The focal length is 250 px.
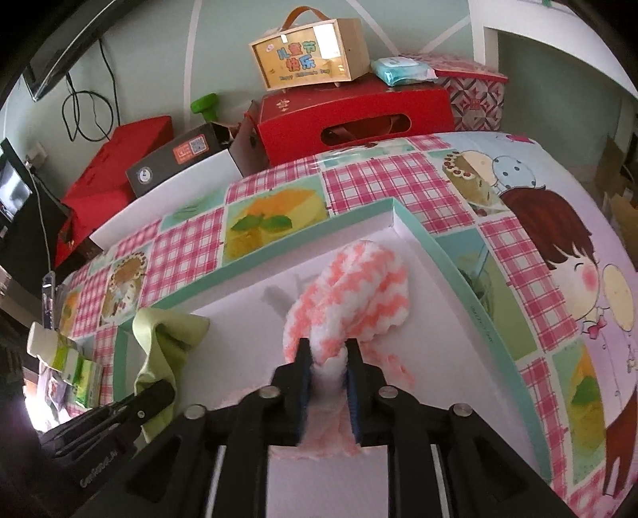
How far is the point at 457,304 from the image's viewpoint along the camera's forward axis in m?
0.14

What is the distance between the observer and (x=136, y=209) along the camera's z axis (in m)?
0.34

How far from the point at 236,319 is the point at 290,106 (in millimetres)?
356

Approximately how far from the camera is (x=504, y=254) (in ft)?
0.52

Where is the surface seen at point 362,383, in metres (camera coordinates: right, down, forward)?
(0.014, 0.038, 0.084)

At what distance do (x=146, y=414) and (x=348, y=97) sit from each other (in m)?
0.45

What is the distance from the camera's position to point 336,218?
0.18 meters

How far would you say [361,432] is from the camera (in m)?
0.07

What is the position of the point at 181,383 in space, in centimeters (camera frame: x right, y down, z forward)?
(-11.8, 8.5, 16.6)

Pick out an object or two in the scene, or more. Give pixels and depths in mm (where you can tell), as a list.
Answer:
- pink-and-white fuzzy cloth [359,287]: 134 mm
- red box [354,119]: 319 mm
- yellow carry-case [311,55]

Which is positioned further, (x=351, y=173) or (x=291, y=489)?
(x=351, y=173)

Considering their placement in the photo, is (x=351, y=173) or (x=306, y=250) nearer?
(x=306, y=250)

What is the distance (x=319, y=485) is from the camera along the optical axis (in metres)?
0.11

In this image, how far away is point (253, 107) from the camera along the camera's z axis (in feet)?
1.51

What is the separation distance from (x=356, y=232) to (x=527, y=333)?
6.05 inches

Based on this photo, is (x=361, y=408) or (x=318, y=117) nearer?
(x=361, y=408)

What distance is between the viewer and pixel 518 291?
14.1 centimetres

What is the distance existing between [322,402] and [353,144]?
366 millimetres
